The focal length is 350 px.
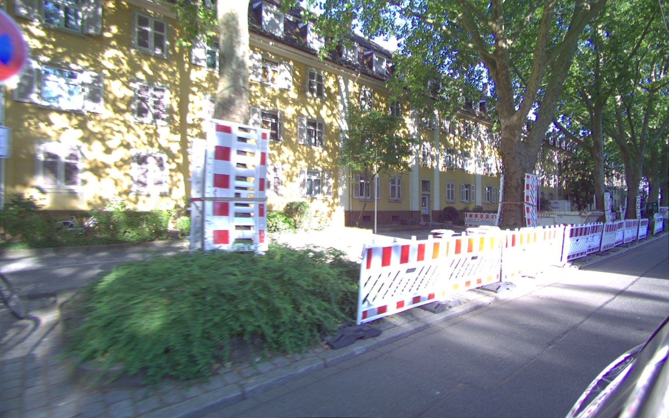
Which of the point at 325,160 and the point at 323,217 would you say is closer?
the point at 323,217

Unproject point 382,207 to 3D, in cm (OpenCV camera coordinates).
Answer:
(372, 14, 2476)

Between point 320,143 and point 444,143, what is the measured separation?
13950 mm

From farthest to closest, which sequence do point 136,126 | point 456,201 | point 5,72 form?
1. point 456,201
2. point 136,126
3. point 5,72

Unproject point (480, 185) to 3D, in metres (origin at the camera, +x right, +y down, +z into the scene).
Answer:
(14.84, -1.87, 34.12)

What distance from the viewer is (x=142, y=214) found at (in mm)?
11705

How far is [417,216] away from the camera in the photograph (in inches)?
1066

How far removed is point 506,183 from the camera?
513 inches

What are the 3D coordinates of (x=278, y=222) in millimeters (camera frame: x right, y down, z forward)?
(-2327, 780, 15651)

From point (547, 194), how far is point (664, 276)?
45.6m

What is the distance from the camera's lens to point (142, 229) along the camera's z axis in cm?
1169

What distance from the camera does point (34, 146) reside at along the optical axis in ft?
41.2

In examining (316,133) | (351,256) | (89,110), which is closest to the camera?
(351,256)

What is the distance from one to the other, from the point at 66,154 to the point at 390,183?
18911 mm

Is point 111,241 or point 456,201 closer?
point 111,241

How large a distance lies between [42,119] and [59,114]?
1.86 feet

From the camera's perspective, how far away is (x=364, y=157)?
19.9m

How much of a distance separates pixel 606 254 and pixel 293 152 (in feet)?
48.5

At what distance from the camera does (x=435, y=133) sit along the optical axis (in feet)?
94.9

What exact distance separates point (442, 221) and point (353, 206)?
6.63m

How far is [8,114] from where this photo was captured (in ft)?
39.7

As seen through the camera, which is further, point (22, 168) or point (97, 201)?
point (97, 201)

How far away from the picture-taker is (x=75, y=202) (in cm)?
1333
